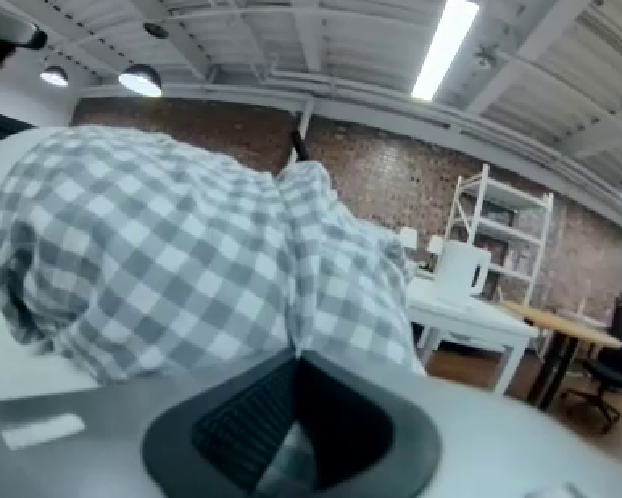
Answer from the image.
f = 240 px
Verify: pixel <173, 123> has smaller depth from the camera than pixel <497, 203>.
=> No.
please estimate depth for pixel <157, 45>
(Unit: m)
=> 2.64
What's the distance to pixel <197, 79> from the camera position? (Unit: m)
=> 3.23
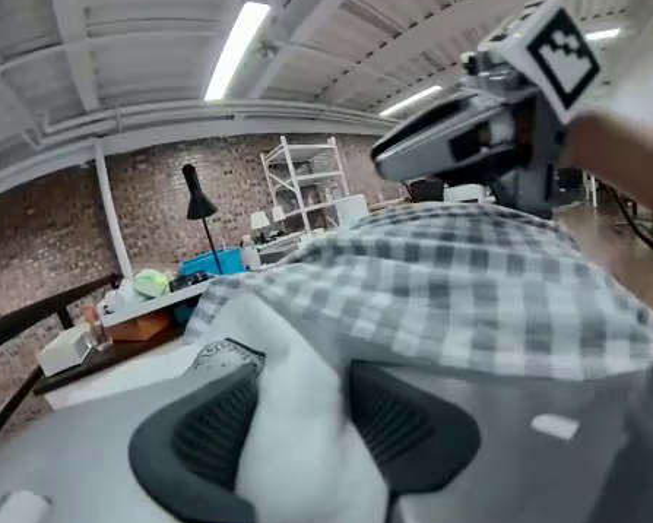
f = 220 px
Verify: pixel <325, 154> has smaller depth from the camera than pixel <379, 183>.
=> Yes.
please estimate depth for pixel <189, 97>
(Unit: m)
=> 2.13
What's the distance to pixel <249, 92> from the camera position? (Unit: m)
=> 2.21
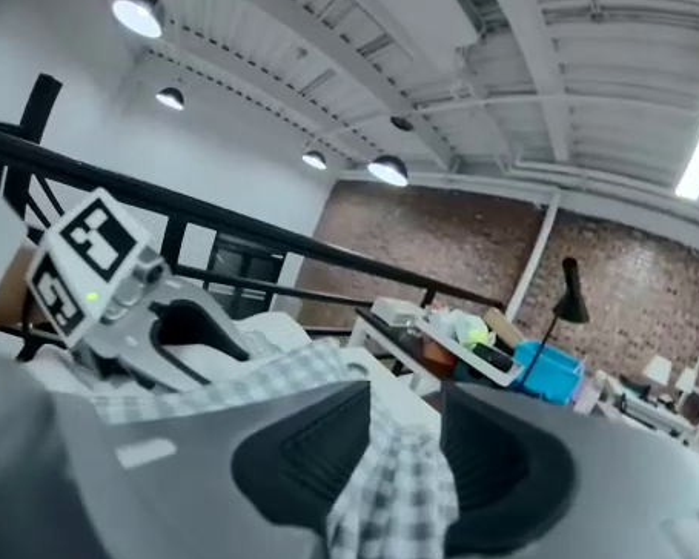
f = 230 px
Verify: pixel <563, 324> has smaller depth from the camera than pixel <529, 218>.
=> Yes.
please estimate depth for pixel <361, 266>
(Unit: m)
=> 1.09
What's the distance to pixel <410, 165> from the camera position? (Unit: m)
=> 4.23
